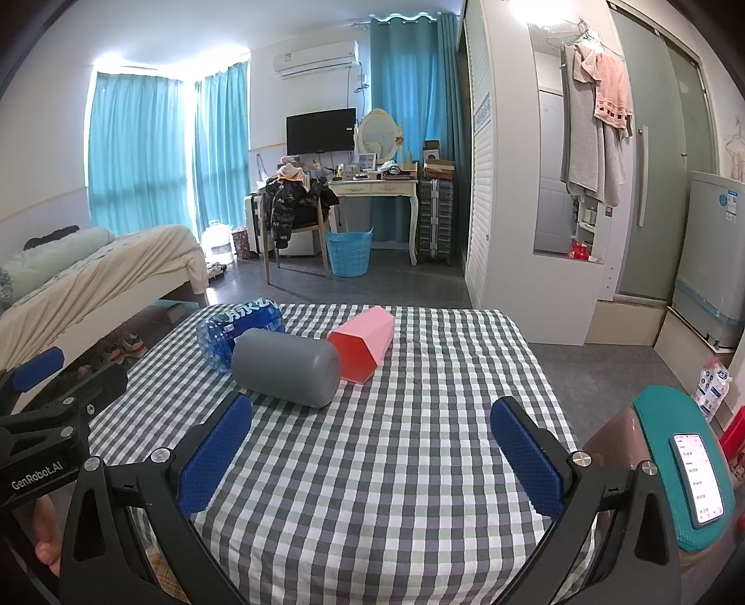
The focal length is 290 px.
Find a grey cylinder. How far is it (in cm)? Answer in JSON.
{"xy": [293, 368], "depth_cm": 26.0}
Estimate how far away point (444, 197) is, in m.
2.084
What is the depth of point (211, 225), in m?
2.828
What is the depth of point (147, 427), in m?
0.233
